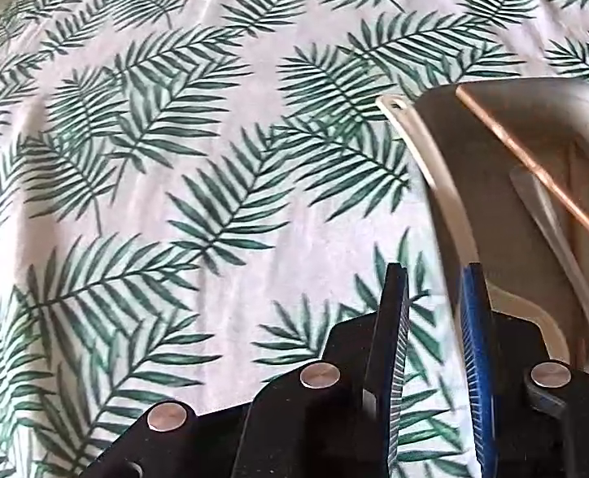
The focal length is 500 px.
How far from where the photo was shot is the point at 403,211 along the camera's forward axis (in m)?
0.281

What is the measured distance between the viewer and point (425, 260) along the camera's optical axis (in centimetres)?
26.3

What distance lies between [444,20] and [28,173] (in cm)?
35.6

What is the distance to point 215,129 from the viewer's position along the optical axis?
1.107ft

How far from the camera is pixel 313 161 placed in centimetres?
31.0

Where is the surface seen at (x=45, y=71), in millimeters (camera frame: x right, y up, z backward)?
(-244, 139, -413)

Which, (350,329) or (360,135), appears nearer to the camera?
(350,329)

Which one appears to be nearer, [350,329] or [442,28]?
[350,329]

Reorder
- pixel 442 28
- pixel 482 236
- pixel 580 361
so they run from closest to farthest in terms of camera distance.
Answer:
pixel 580 361 → pixel 482 236 → pixel 442 28

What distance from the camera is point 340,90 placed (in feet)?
1.115

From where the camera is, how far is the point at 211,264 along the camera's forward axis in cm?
28.3

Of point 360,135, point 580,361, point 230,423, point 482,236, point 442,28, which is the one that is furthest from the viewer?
point 442,28

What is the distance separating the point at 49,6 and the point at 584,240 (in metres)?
0.577

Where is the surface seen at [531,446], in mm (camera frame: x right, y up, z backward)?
(35, -35, -68)

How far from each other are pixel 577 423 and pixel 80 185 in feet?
1.102

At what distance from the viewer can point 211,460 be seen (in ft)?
0.264

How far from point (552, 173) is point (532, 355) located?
0.226 meters

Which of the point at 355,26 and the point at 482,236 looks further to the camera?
the point at 355,26

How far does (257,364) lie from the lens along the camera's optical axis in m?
0.249

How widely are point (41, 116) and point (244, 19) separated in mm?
196

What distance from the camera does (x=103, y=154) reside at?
1.126 feet

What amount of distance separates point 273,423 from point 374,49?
0.338m

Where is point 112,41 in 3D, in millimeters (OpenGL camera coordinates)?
(-179, 170, -419)
